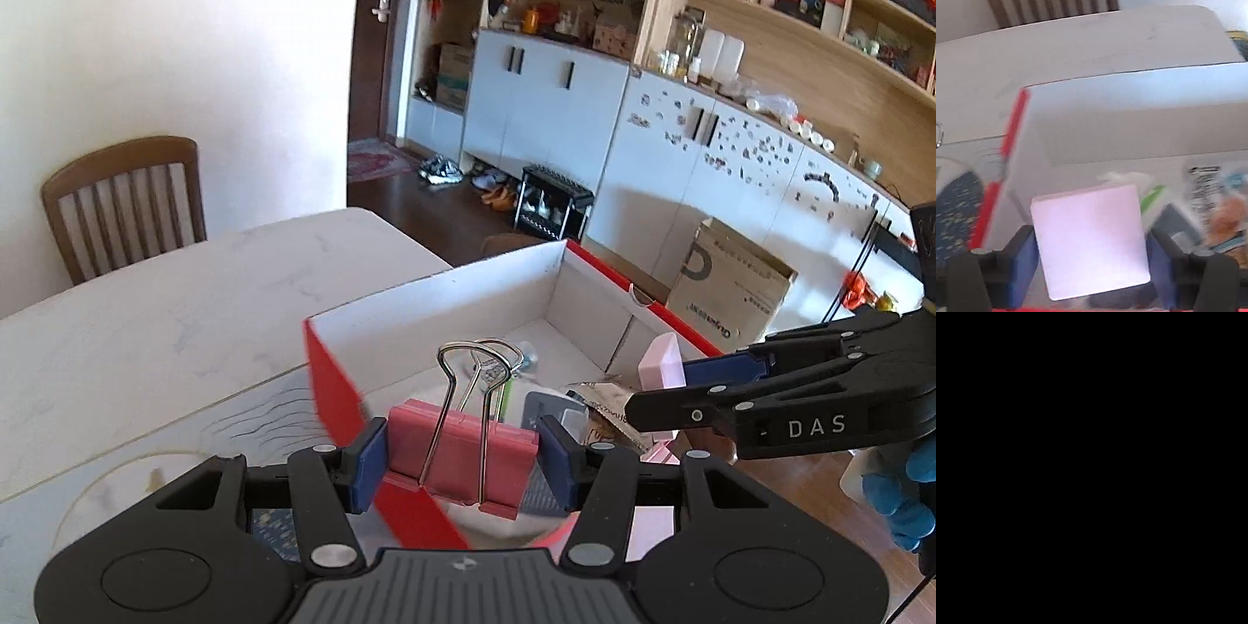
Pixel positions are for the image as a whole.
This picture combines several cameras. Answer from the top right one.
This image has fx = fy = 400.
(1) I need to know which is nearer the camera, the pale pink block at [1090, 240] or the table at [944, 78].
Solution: the pale pink block
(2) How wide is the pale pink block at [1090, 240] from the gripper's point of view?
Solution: 3.9 cm
